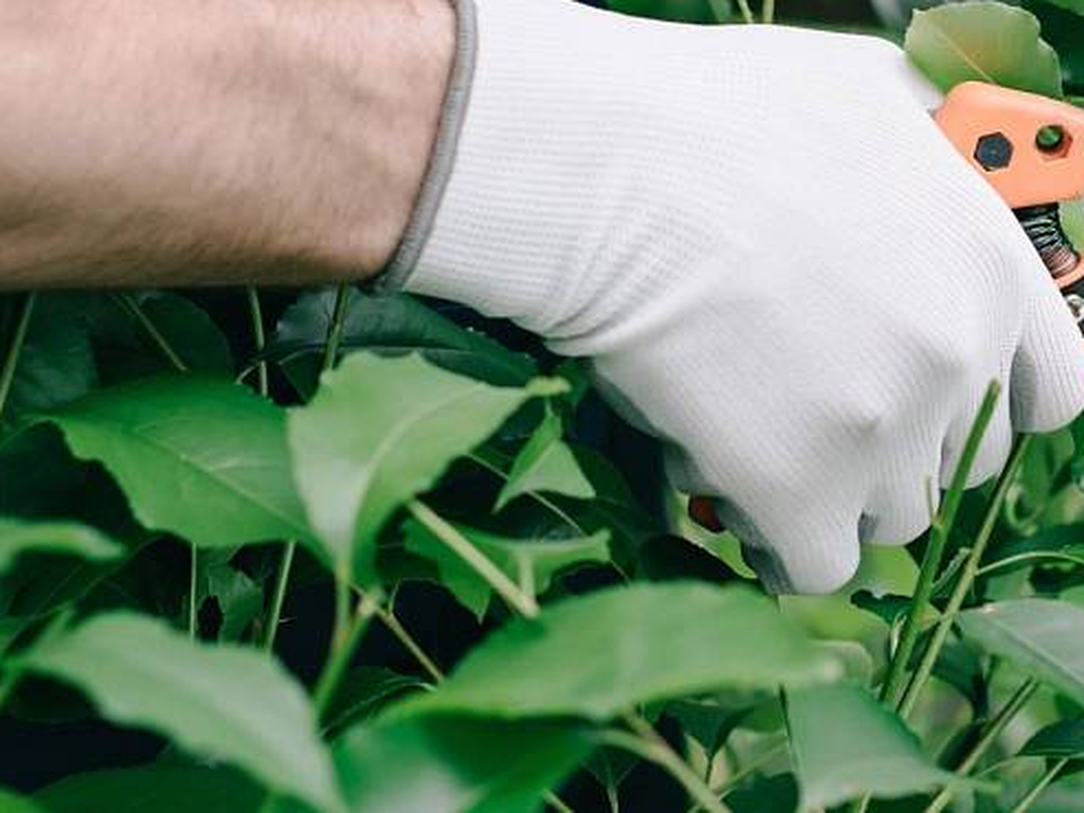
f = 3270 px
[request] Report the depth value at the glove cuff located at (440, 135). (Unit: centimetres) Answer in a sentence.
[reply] The glove cuff located at (440, 135) lies at roughly 82.5 cm from the camera.
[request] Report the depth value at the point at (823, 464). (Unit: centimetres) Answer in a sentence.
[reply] The point at (823, 464) lies at roughly 87.3 cm from the camera.
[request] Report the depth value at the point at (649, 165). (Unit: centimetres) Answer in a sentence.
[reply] The point at (649, 165) lies at roughly 84.7 cm from the camera.
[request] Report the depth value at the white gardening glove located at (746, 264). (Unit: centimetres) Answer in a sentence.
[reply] The white gardening glove located at (746, 264) lies at roughly 85.1 cm from the camera.
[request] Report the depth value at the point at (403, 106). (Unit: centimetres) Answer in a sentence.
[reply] The point at (403, 106) lies at roughly 82.4 cm from the camera.
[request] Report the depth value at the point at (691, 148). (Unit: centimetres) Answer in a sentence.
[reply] The point at (691, 148) lies at roughly 85.3 cm from the camera.
